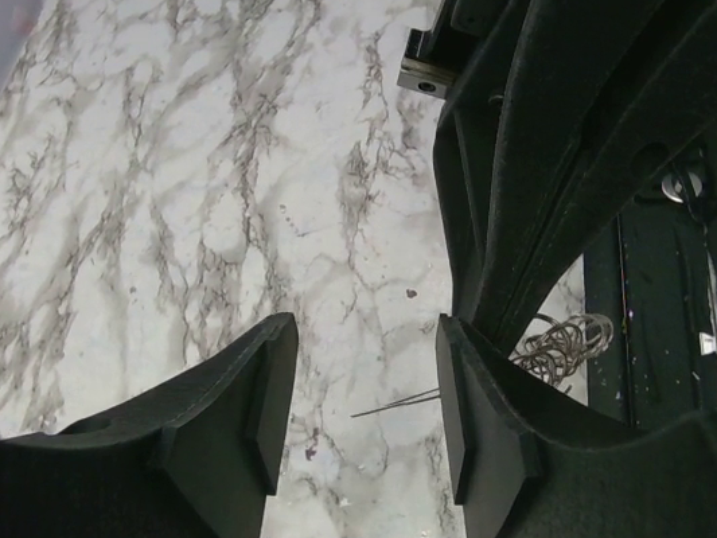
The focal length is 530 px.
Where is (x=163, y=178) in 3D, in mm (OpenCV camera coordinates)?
(-207, -97, 571)

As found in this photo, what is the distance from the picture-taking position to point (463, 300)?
0.157 meters

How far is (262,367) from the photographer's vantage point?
0.122 metres

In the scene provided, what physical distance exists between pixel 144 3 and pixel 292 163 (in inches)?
14.31

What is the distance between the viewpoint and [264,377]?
0.402ft

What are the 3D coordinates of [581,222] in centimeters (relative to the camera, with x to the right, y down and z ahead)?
(5.5, -1.2, 12.7)

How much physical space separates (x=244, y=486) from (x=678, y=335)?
0.377 meters

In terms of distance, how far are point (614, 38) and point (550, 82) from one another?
0.014 metres

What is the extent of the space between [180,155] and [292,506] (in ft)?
1.234

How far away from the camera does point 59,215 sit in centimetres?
59.0

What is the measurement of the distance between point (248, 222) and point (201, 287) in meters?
0.076

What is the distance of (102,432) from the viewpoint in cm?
7.1

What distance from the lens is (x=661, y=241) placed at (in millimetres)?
406

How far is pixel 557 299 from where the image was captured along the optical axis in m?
0.412

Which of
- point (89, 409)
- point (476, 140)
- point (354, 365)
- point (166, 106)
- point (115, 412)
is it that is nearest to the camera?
point (115, 412)

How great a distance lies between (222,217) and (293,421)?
0.217 m

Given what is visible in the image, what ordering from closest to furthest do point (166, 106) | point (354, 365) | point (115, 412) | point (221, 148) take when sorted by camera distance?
point (115, 412) → point (354, 365) → point (221, 148) → point (166, 106)

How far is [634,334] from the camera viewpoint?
0.388 metres

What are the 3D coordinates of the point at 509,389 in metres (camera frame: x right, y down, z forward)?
(0.026, 0.021, 0.091)

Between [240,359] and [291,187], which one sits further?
[291,187]

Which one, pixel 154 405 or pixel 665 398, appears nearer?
pixel 154 405

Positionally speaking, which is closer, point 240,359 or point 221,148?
point 240,359

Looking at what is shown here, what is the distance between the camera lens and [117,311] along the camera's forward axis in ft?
1.710
